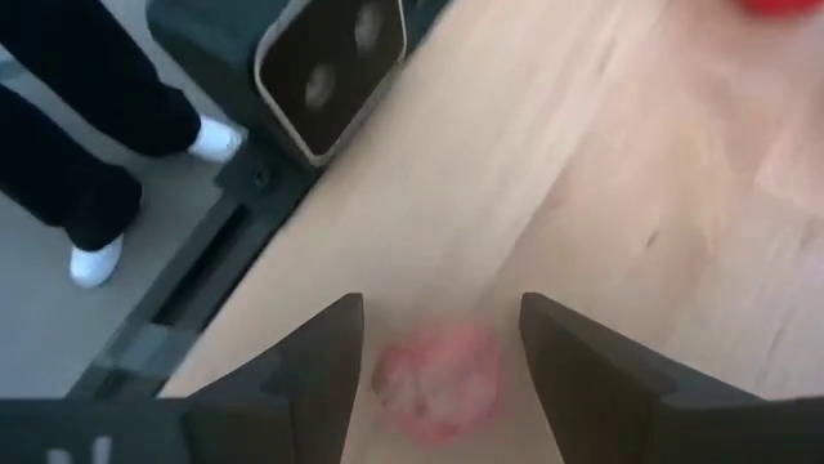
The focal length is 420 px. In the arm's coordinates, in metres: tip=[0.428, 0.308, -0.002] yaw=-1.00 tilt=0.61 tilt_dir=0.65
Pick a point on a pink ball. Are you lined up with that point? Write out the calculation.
Pink ball: pixel (438, 374)
Going straight down, the gripper lands at: (449, 306)
Gap right in the image ≈ -0.003 m
Gap up in the image ≈ -0.018 m
Image right, in the arm's axes = (cos(yaw), sin(yaw)) = (cos(-1.00), sin(-1.00)) = (0.540, -0.841)
Image up, in the arm's axes = (-sin(yaw), cos(yaw)) = (0.841, 0.540)
Move = gap right * image right + gap up * image up = -0.003 * (0.540, -0.841) + (-0.018) * (0.841, 0.540) = (-0.017, -0.007) m
Target = tip + move = (0.428, 0.308) + (-0.017, -0.007) = (0.411, 0.301) m
Length of the move = sqrt((-0.017)^2 + (-0.007)^2) = 0.018 m
Lined up (within 0.02 m)? 0.018 < 0.02, so yes
